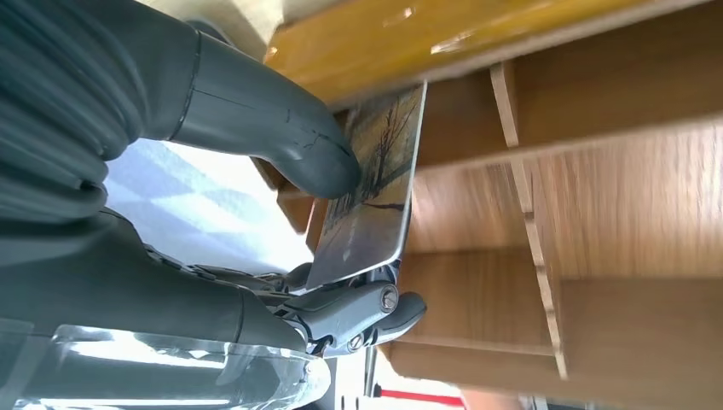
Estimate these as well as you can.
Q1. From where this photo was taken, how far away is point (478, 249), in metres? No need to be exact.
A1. about 0.22 m

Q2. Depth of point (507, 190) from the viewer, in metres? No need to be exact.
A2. about 0.19 m

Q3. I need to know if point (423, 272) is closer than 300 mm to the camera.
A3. yep

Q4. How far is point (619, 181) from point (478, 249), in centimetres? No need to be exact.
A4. about 8 cm

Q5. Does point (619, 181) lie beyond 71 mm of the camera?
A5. yep

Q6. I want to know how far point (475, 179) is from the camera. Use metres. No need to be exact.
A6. about 0.19 m

